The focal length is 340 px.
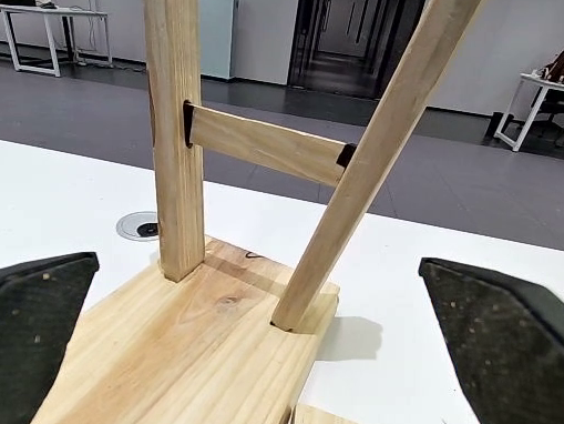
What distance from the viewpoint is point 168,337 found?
199 millimetres

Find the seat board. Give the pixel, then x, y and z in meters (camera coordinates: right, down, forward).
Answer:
[184, 373], at (-0.055, 0.090, 0.179)

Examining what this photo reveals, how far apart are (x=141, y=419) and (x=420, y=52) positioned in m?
0.21

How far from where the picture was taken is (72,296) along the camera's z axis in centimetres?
7.9

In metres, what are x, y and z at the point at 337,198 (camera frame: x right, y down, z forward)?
(0.031, -0.007, 0.192)

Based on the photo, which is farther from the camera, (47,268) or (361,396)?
(361,396)

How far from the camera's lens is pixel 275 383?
184mm

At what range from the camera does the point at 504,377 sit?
64 millimetres

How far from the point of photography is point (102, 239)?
0.32m

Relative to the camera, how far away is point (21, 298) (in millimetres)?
62

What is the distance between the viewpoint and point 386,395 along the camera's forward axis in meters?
0.21

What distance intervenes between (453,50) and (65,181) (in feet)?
1.37

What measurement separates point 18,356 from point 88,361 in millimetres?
140

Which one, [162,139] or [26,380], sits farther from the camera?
[162,139]

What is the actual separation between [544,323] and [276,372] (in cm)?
16.0

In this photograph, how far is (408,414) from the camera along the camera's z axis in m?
0.20

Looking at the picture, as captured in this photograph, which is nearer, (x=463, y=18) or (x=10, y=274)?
(x=10, y=274)

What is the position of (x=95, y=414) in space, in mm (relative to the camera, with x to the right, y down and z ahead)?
(-91, 98, 151)
